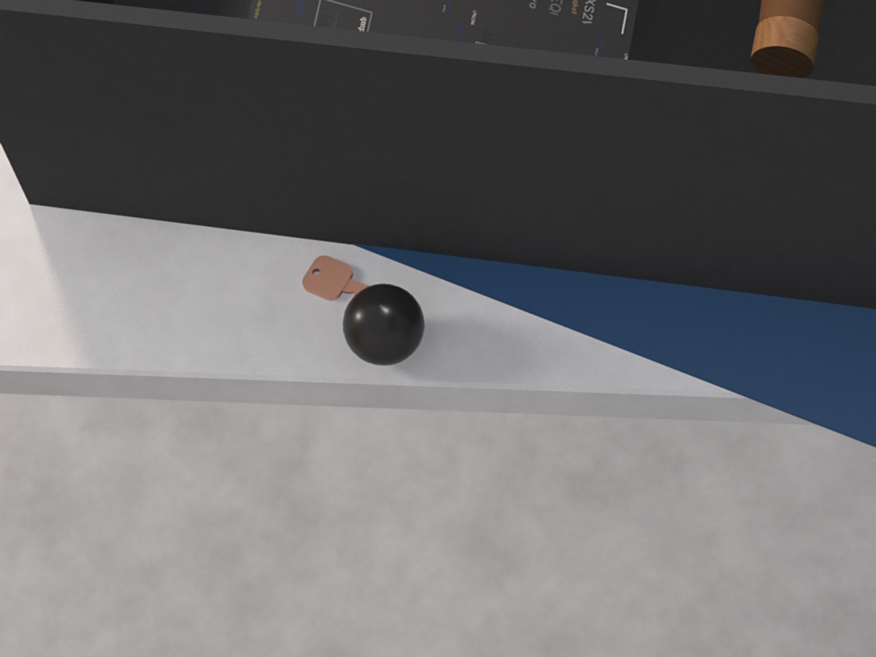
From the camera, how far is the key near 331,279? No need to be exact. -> 1199 mm.
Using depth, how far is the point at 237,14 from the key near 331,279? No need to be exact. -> 179 mm.
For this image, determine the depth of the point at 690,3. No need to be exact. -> 1260 mm.
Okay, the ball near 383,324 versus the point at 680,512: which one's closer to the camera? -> The ball near 383,324.
